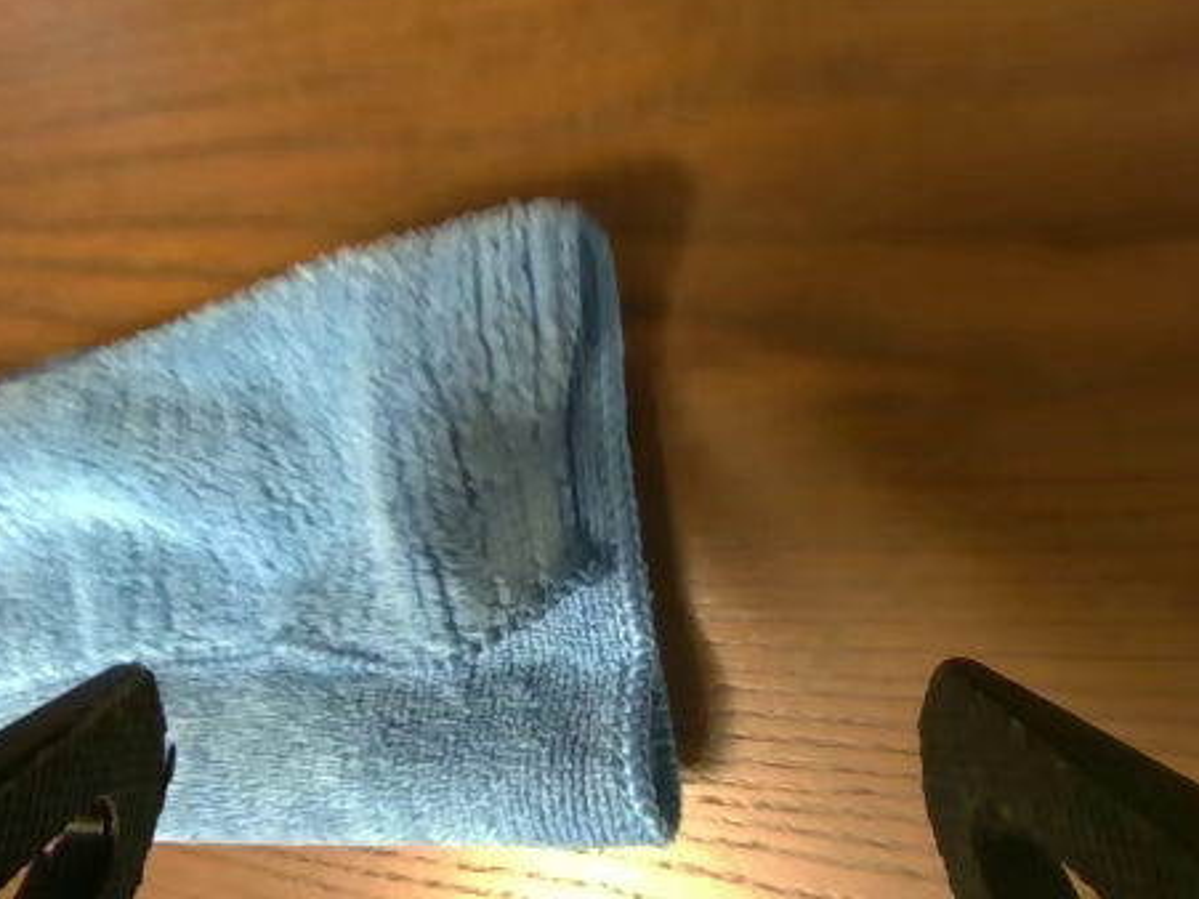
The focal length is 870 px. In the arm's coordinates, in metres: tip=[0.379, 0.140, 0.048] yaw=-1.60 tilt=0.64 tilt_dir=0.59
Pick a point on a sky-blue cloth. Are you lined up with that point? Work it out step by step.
Sky-blue cloth: pixel (288, 501)
Where the gripper would land, going straight down: (654, 652)
Offset right in the image ≈ -0.066 m
Offset up in the image ≈ 0.024 m
Image right, in the arm's axes = (cos(yaw), sin(yaw)) = (cos(-1.60), sin(-1.60)) = (-0.029, -1.000)
Image up, in the arm's axes = (-sin(yaw), cos(yaw)) = (1.000, -0.029)
Move = offset right × image right + offset up × image up = -0.066 × (-0.029, -1.000) + 0.024 × (1.000, -0.029) = (0.026, 0.065) m
Goal = tip + move = (0.379, 0.140) + (0.026, 0.065) = (0.405, 0.205) m
Length of the move = √(0.026² + 0.065²) = 0.070 m
Lined up (within 0.02 m)? 0.070 ≥ 0.02, so no
